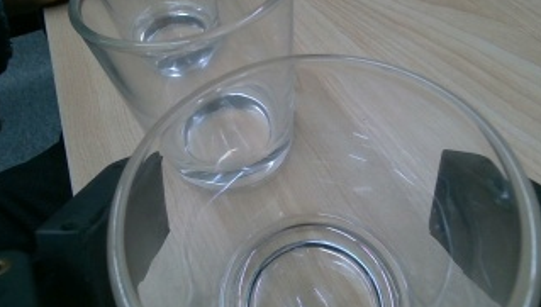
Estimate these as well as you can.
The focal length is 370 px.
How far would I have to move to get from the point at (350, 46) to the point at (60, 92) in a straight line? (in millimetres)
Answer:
Roughly 177 mm.
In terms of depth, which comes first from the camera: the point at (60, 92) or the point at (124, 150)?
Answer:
The closer one is the point at (124, 150).
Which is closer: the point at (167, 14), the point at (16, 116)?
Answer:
Going with the point at (167, 14).
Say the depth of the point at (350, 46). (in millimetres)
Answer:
It's 221 mm away.
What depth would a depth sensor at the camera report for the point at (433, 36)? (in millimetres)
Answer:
219 mm or so.
